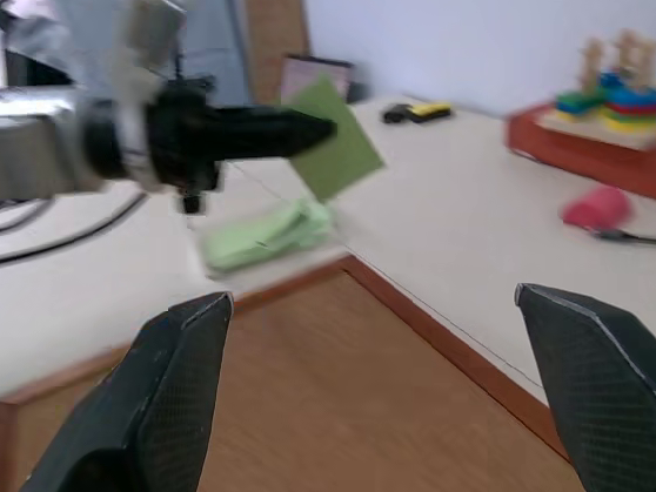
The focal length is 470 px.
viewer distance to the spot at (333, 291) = 16.3 in
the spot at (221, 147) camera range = 10.2 in
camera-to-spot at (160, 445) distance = 2.5 in
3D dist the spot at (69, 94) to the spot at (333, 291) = 9.8 in
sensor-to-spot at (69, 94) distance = 10.5 in
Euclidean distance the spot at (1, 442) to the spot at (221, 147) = 10.0 in
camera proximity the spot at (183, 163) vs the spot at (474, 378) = the spot at (183, 163)
